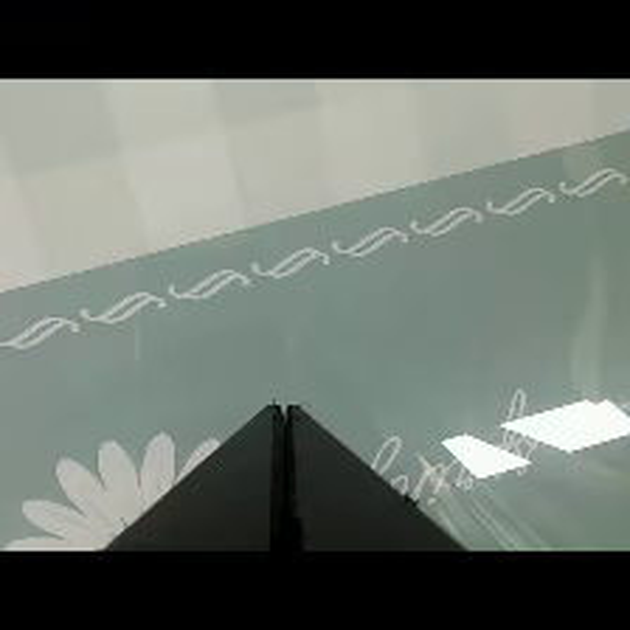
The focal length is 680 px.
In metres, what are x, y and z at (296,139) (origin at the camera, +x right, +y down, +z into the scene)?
(0.001, -0.074, 0.268)

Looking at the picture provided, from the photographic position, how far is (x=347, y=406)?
0.30m

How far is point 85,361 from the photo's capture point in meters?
0.27

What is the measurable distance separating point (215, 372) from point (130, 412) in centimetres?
3.9

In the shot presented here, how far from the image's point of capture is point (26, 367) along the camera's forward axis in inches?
10.52

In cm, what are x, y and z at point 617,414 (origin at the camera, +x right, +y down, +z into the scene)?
(16.4, 4.5, 34.3)

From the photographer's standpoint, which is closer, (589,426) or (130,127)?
(130,127)

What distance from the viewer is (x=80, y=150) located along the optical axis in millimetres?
250

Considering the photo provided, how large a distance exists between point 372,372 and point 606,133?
0.486ft

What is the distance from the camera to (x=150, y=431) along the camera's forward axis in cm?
28.6

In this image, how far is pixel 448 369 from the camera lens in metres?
0.31

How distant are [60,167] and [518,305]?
20.6 cm

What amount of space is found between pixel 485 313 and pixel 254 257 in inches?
4.37

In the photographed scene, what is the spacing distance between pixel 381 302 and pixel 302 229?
49 mm

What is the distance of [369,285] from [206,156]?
0.288 ft

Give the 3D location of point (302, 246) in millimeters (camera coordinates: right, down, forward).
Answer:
(4, -33, 280)

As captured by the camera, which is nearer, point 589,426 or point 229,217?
point 229,217

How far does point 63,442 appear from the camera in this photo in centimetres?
27.9

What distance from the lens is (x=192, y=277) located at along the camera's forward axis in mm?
273

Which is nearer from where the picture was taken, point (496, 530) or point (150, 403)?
point (150, 403)

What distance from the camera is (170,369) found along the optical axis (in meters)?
0.28
